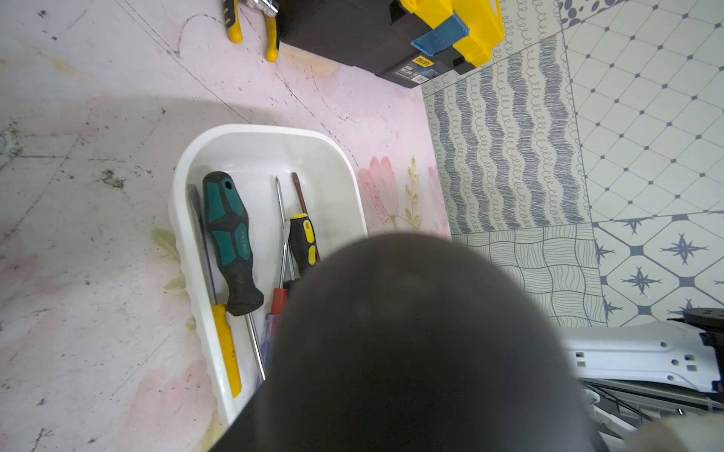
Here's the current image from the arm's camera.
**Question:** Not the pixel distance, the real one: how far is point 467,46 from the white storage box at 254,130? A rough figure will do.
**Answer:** Approx. 35 cm.

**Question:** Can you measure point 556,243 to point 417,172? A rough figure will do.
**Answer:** Approx. 36 cm.

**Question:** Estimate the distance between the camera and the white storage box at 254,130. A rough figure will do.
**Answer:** Approx. 19 cm.

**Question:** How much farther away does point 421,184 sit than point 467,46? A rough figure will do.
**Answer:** Approx. 16 cm.

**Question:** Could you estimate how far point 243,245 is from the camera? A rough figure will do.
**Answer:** Approx. 21 cm.

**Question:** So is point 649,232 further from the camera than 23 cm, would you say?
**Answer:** Yes.

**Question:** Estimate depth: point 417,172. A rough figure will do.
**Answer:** Approx. 53 cm.

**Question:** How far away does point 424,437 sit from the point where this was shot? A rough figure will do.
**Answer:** Approx. 5 cm.

